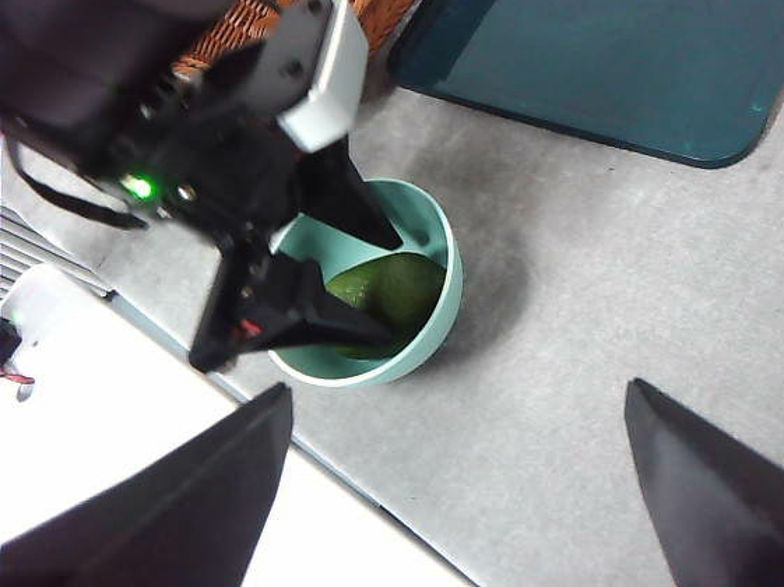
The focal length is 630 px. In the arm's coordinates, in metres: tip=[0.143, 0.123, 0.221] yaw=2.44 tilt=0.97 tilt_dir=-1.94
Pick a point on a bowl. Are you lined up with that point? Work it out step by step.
Bowl: at (450, 267)
Where the gripper would land if it went straight down: (645, 524)
Error right in the image ≈ -0.070 m
Error up in the image ≈ 0.114 m
Image right, in the arm's axes = (cos(yaw), sin(yaw)) = (cos(2.44), sin(2.44)) = (-0.764, 0.645)
Image up, in the arm's axes = (-sin(yaw), cos(yaw)) = (-0.645, -0.764)
Move = error right × image right + error up × image up = -0.070 × (-0.764, 0.645) + 0.114 × (-0.645, -0.764) = (-0.020, -0.132) m
Target = tip + move = (0.143, 0.123) + (-0.020, -0.132) = (0.123, -0.009) m
Length of the move = √((-0.020)² + (-0.132)²) = 0.134 m
Lined up (within 0.02 m)? 0.134 ≥ 0.02, so no
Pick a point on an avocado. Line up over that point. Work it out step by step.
Avocado: at (394, 285)
Where the gripper would land if it went straight down: (645, 524)
Error right in the image ≈ -0.103 m
Error up in the image ≈ 0.112 m
Image right, in the arm's axes = (cos(yaw), sin(yaw)) = (cos(2.44), sin(2.44)) = (-0.764, 0.645)
Image up, in the arm's axes = (-sin(yaw), cos(yaw)) = (-0.645, -0.764)
Move = error right × image right + error up × image up = -0.103 × (-0.764, 0.645) + 0.112 × (-0.645, -0.764) = (0.006, -0.152) m
Target = tip + move = (0.143, 0.123) + (0.006, -0.152) = (0.149, -0.029) m
Length of the move = √(0.006² + (-0.152)²) = 0.152 m
Lined up already (within 0.02 m)? 0.152 ≥ 0.02, so no
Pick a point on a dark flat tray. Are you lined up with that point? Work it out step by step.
Dark flat tray: at (615, 30)
Where the gripper would land if it went straight down: (645, 524)
Error right in the image ≈ 0.023 m (as if seen from straight overhead; perspective puts the point's pixel left of the landing spot)
Error up in the image ≈ 0.289 m
Image right, in the arm's axes = (cos(yaw), sin(yaw)) = (cos(2.44), sin(2.44)) = (-0.764, 0.645)
Image up, in the arm's axes = (-sin(yaw), cos(yaw)) = (-0.645, -0.764)
Move = error right × image right + error up × image up = 0.023 × (-0.764, 0.645) + 0.289 × (-0.645, -0.764) = (-0.204, -0.206) m
Target = tip + move = (0.143, 0.123) + (-0.204, -0.206) = (-0.061, -0.083) m
Length of the move = √((-0.204)² + (-0.206)²) = 0.290 m
Lined up (within 0.02 m)? 0.290 ≥ 0.02, so no
